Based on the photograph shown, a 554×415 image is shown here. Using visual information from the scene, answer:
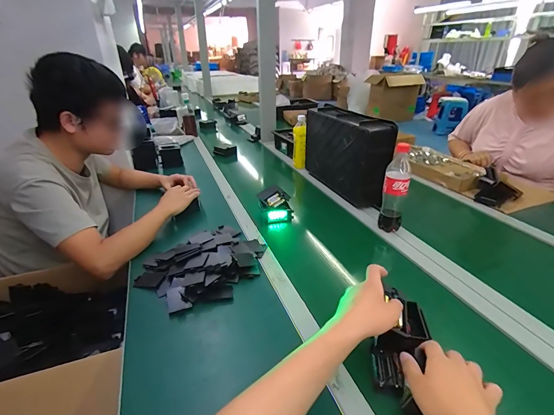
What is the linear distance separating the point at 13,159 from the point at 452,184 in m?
1.346

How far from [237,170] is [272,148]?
242 mm

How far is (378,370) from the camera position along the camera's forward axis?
479 mm

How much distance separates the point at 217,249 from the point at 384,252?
0.488 metres

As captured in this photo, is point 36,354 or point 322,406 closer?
point 322,406

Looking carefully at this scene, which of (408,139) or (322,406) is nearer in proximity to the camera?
(322,406)

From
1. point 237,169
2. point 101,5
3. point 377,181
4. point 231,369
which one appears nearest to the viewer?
point 231,369

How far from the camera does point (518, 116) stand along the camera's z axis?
3.778 feet

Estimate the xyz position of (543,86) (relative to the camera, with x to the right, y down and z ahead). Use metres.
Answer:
(0.928, -0.423, 1.051)

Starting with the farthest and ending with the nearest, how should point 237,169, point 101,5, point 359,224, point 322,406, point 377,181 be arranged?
point 237,169
point 359,224
point 101,5
point 377,181
point 322,406

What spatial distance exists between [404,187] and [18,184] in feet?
3.044

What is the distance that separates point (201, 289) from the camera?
620 millimetres

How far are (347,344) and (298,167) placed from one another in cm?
96.2

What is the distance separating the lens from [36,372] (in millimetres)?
530

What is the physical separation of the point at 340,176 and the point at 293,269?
73.0 centimetres

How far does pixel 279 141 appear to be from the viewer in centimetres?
158.9

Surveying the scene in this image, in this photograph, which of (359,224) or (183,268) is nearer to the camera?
(183,268)

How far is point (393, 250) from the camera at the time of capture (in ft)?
2.911

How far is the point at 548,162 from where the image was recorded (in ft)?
3.851

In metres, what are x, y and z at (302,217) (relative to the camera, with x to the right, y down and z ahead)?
(0.125, 0.050, 1.503)

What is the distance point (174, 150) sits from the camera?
1.352m

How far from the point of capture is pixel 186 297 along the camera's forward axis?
61.9 centimetres

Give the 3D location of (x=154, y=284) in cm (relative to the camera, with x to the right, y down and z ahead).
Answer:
(-27.1, 17.2, 66.9)
